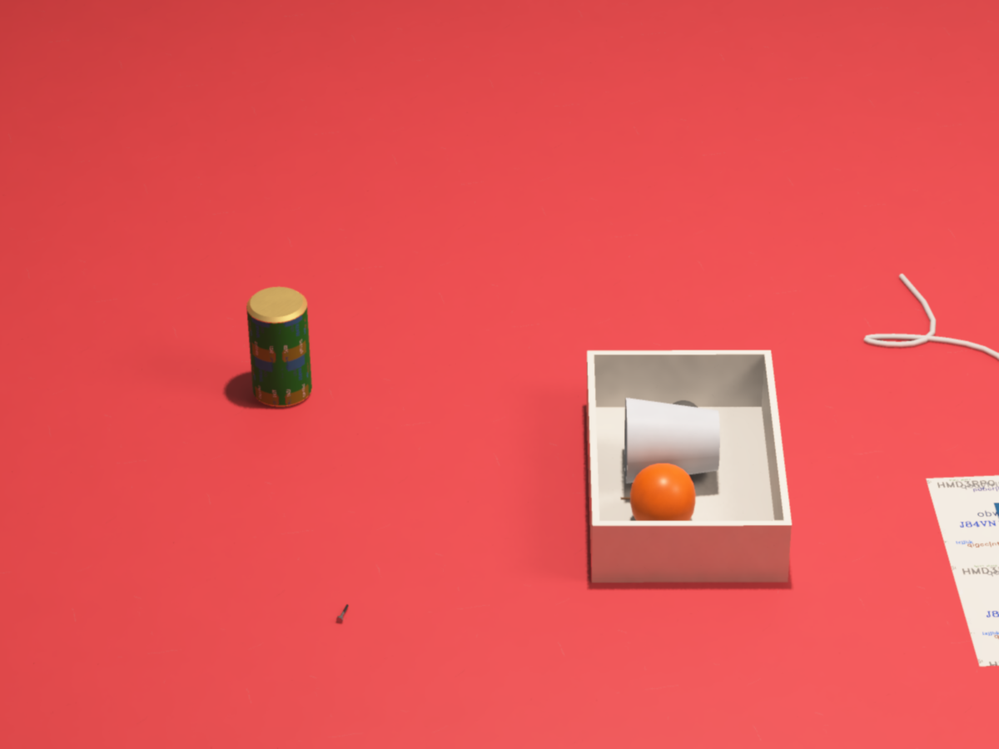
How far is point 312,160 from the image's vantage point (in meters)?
3.536

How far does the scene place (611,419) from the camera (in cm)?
309.4

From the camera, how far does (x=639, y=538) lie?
2842 millimetres

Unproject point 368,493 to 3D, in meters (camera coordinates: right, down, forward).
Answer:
(-0.139, 0.127, 2.997)

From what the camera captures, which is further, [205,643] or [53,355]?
[53,355]

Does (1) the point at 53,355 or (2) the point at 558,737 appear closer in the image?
(2) the point at 558,737

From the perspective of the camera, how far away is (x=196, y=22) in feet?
12.542

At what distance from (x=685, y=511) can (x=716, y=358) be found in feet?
0.784

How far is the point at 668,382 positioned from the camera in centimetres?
309.0

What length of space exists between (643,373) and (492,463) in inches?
7.79

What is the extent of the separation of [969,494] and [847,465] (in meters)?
0.134

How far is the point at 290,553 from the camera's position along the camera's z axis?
2918 mm

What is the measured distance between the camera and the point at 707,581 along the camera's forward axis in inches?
113.21

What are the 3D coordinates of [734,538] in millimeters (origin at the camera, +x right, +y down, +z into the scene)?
(237, 166, 2842)

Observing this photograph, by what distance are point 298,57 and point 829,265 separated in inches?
32.55

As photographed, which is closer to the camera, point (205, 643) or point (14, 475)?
point (205, 643)

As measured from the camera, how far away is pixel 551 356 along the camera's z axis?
10.479 feet
